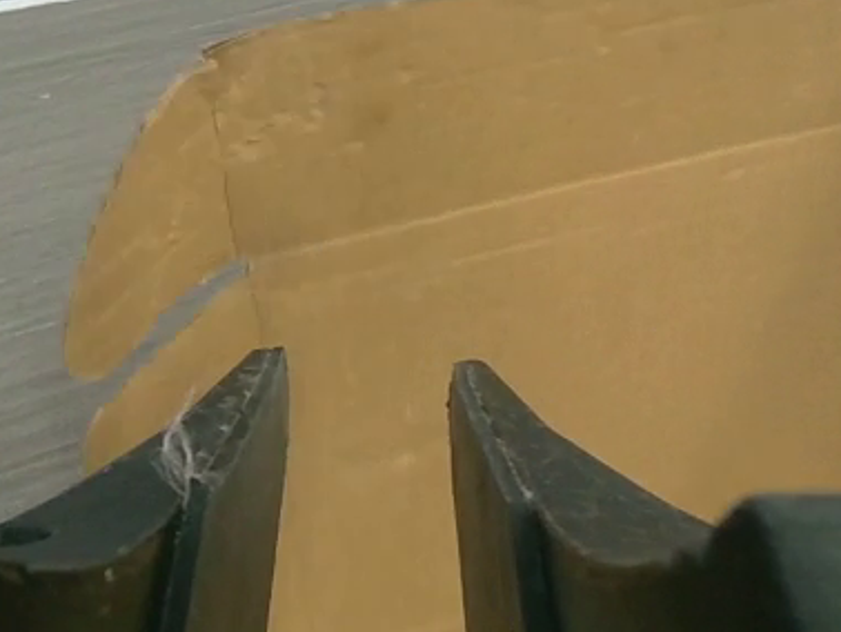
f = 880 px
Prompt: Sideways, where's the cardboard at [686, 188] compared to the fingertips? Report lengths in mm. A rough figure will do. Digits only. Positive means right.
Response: 95

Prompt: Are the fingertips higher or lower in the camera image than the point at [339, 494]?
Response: higher

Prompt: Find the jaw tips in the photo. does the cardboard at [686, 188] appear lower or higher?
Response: higher

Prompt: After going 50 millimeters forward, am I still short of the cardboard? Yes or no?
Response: yes

